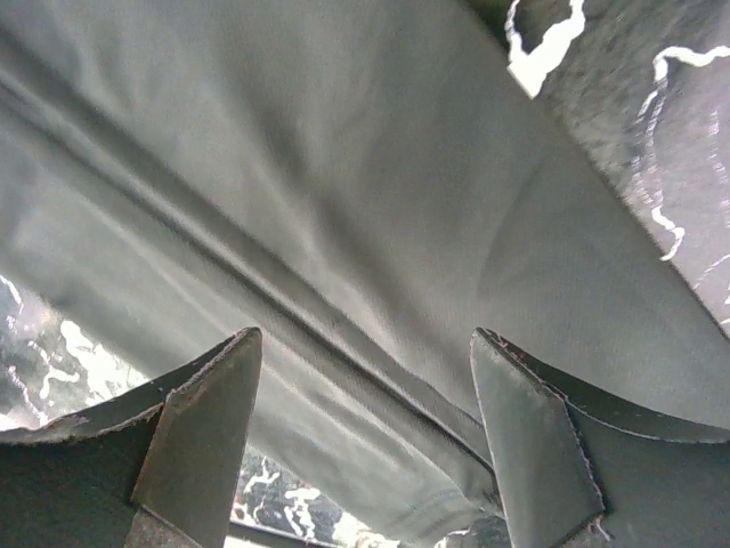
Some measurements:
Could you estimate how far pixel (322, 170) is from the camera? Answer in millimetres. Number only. 146
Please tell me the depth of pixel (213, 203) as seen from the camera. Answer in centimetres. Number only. 16
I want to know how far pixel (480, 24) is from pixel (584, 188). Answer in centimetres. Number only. 6
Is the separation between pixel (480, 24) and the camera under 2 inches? Nope.
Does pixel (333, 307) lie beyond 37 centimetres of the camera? Nope.
